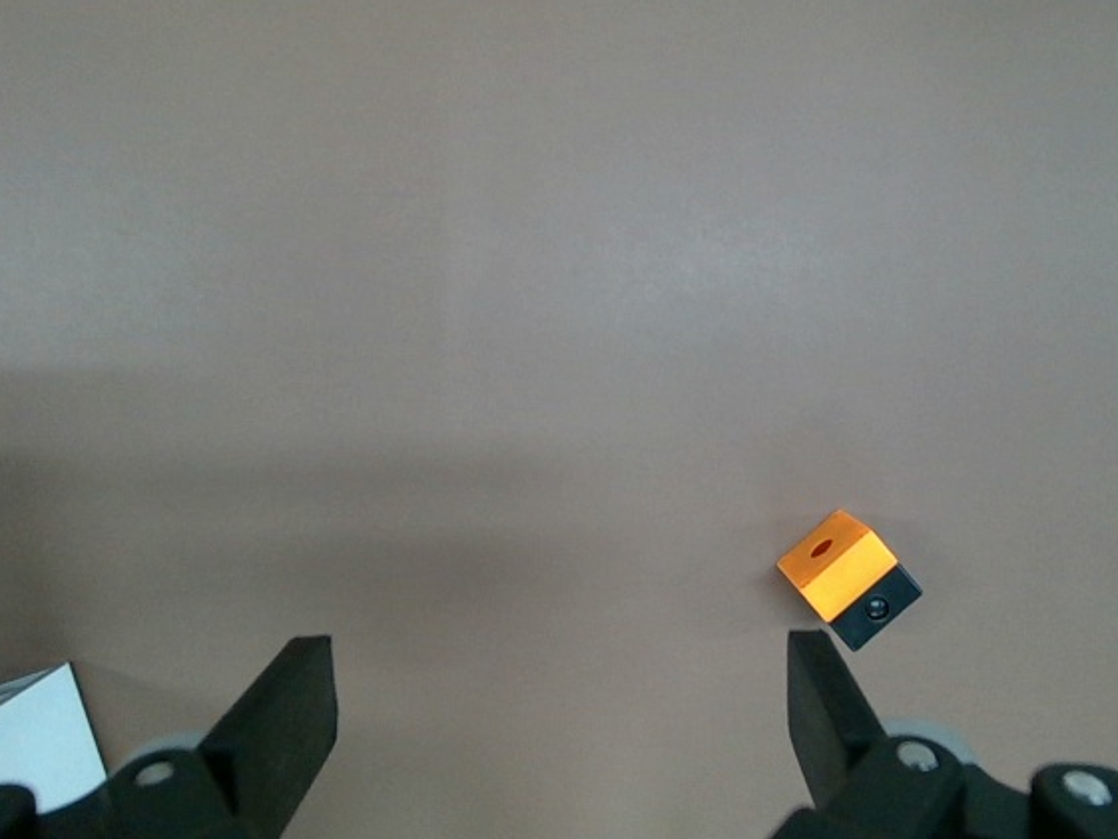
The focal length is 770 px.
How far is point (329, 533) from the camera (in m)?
0.632
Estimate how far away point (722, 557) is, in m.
0.645
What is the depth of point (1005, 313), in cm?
64.6
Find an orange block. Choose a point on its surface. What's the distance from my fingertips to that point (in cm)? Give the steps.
Where the fingertips would meet: pixel (561, 646), depth ≈ 16.4 cm
Orange block: pixel (839, 560), depth ≈ 57.0 cm
Ahead = object depth − fingertip depth = 57.0 − 16.4 = 40.6 cm
Right of the fingertips ≈ 17.9 cm
Down from the fingertips ≈ 8.5 cm
Distance = √(ahead² + right² + down²) = √(40.6² + 17.9² + 8.5²) = 45.2 cm
